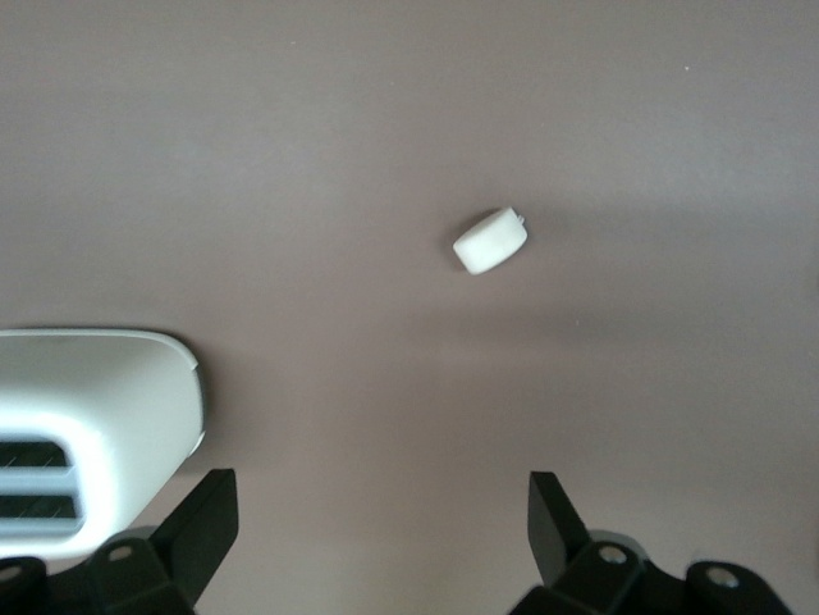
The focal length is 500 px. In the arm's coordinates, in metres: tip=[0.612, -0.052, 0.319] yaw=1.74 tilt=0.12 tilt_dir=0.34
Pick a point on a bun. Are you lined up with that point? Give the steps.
Bun: at (492, 242)
Spot straight below the gripper: (396, 310)
Error right in the image ~ 0.084 m
Error up in the image ~ 0.067 m
Image right, in the arm's axes = (cos(yaw), sin(yaw)) = (cos(1.74), sin(1.74)) = (-0.168, 0.986)
Image up, in the arm's axes = (-sin(yaw), cos(yaw)) = (-0.986, -0.168)
Move = error right * image right + error up * image up = 0.084 * (-0.168, 0.986) + 0.067 * (-0.986, -0.168) = (-0.080, 0.072) m
New position = tip + move = (0.612, -0.052) + (-0.080, 0.072) = (0.532, 0.020) m
Distance to move = sqrt((-0.080)**2 + 0.072**2) = 0.108 m
Lined up (within 0.02 m)? 0.108 >= 0.02, so no
